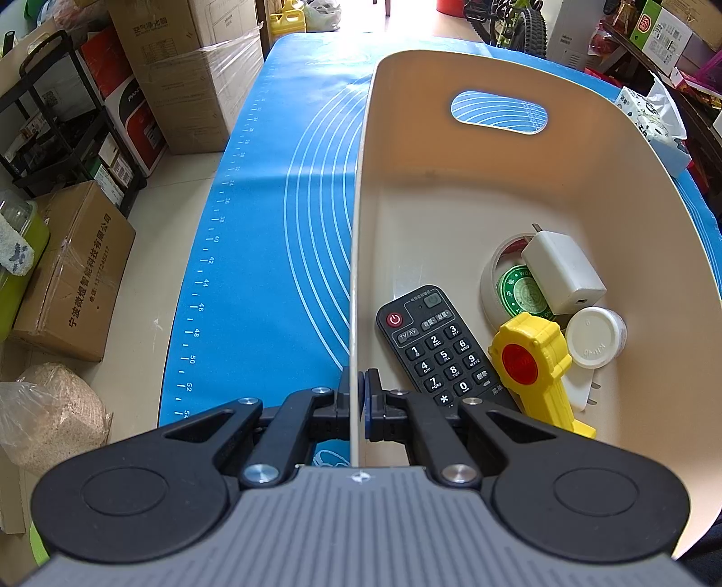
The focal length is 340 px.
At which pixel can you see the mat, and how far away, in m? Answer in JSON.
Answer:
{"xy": [279, 235], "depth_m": 0.252}

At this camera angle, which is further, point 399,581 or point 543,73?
point 543,73

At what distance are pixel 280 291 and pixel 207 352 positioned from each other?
6.8 centimetres

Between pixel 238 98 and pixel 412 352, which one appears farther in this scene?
pixel 238 98

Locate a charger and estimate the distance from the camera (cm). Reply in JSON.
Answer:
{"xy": [561, 271], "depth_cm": 18.6}

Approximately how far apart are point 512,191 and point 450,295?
124mm

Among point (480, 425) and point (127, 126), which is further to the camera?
point (127, 126)

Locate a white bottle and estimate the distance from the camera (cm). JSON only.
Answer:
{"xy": [593, 336], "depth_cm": 17.5}

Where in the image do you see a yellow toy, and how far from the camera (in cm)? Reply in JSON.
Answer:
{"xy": [536, 368], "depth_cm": 15.7}

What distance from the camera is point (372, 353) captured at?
0.206 metres

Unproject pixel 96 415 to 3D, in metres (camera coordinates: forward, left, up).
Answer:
(0.549, 0.601, -0.269)

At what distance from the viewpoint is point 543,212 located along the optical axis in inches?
10.28

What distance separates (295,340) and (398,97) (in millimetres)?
182

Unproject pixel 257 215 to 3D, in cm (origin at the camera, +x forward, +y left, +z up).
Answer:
(26.0, 8.5, 6.6)

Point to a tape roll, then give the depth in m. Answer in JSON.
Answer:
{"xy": [507, 284], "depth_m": 0.214}

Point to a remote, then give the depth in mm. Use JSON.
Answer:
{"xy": [433, 346], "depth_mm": 196}

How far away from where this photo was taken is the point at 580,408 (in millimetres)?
184

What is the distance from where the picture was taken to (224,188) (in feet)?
0.896

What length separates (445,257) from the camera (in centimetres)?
24.4

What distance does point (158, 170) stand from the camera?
2.955 ft

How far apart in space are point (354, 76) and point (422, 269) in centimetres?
28.3

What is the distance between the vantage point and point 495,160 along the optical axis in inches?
10.04

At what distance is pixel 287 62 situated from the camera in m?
0.373
